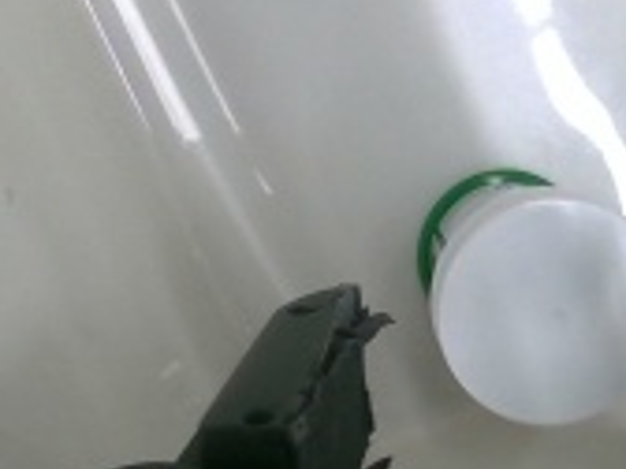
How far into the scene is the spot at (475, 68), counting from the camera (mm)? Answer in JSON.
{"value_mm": 184}
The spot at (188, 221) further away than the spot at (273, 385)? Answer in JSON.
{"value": true}
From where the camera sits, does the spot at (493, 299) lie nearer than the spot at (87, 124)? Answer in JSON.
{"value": true}
